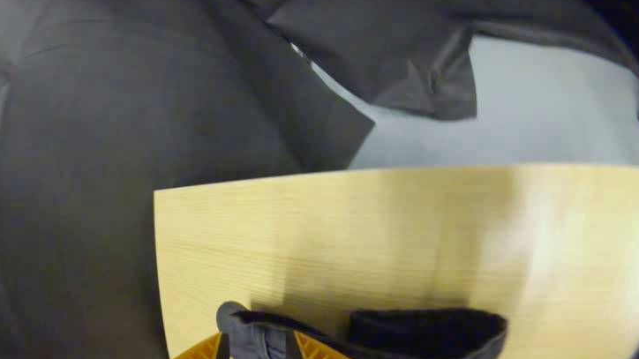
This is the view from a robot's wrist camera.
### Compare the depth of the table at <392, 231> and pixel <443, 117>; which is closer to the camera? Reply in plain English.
The table at <392, 231> is in front.

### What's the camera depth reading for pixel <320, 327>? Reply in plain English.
Somewhere near 16.7 cm.

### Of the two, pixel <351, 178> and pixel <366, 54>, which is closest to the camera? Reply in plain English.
The nearer one is pixel <351, 178>.

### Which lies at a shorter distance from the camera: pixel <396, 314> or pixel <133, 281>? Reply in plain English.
I'd say pixel <396, 314>.

